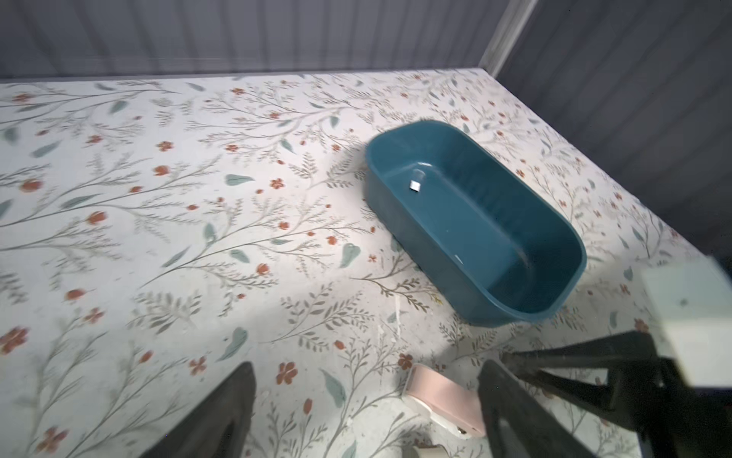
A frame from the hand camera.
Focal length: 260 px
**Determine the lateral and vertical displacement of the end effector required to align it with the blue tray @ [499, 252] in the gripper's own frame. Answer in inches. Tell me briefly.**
Shift 6.9 in to the right and 3.4 in down.

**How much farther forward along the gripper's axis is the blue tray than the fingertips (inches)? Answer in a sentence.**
Projected onto the approach axis, the distance from the fingertips to the blue tray comes to 8.7 in.

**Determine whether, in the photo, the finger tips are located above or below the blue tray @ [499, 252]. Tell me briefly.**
In the photo, the finger tips are below the blue tray @ [499, 252].

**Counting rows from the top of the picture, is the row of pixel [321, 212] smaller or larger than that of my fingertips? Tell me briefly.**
The row number is smaller for pixel [321, 212].

